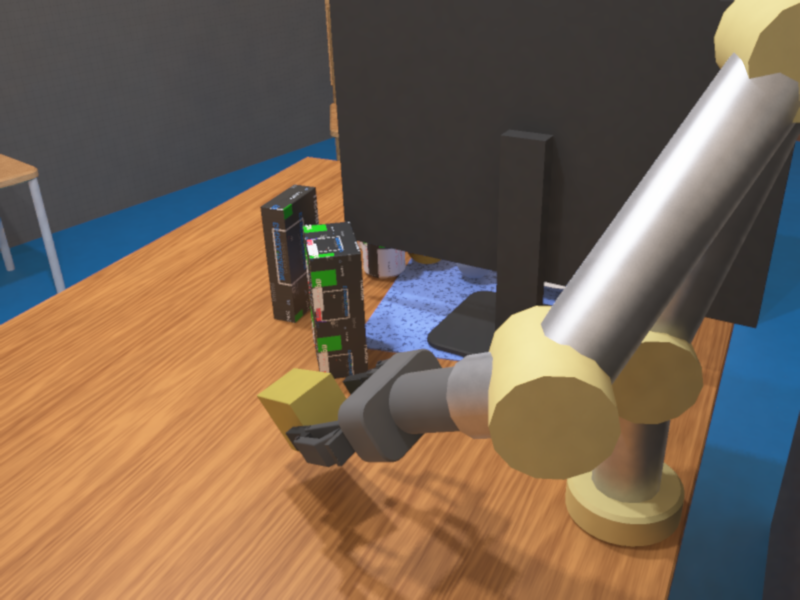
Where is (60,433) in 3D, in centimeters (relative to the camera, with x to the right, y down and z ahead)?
(-38.9, 15.3, 90.6)

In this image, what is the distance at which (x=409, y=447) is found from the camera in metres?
0.647

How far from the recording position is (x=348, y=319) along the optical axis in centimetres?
95.2

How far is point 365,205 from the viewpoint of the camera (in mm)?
1098

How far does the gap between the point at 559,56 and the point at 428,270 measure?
456 mm

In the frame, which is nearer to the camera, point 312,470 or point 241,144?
point 312,470

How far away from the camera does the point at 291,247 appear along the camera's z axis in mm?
1070

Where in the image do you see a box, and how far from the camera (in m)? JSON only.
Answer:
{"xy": [288, 249], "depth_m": 1.063}

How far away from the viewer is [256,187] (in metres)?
1.618

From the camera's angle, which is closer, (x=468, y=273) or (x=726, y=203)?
(x=726, y=203)

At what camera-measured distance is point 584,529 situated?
742 mm

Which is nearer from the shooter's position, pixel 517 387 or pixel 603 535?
pixel 517 387

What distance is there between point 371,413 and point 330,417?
0.359 feet

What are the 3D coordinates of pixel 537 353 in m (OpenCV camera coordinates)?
(0.089, 0.034, 0.510)

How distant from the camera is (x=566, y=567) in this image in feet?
2.324

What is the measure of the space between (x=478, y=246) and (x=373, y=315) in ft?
0.628

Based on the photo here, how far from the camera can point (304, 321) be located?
1.119 m

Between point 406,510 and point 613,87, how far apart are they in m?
0.496
